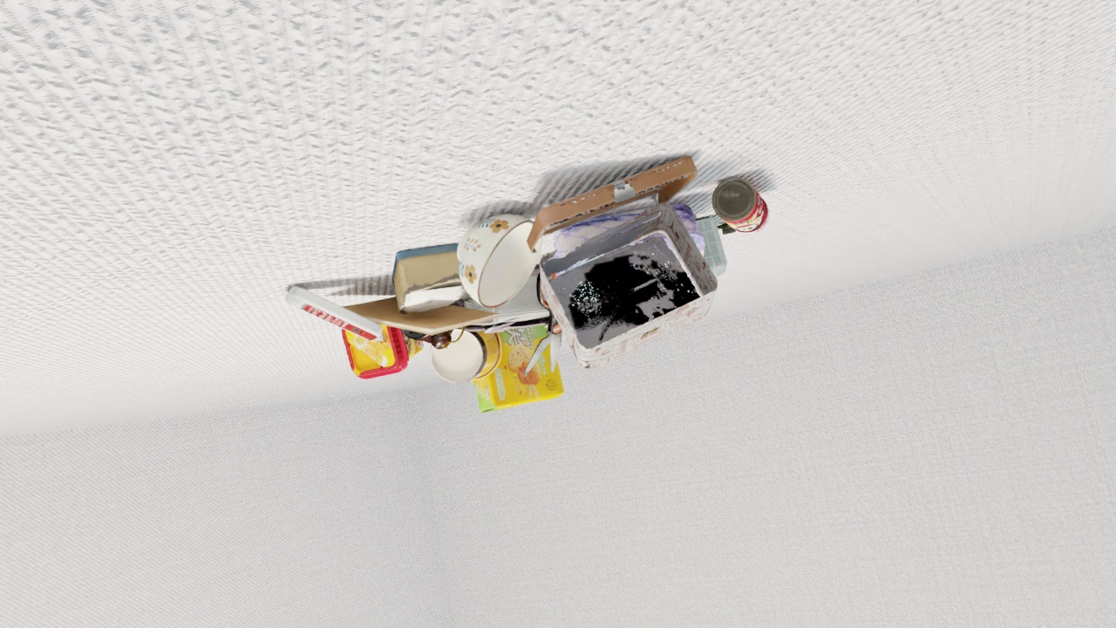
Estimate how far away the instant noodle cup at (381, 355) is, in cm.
144.1
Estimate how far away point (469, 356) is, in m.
1.317
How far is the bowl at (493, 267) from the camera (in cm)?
92.3
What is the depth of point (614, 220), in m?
1.020
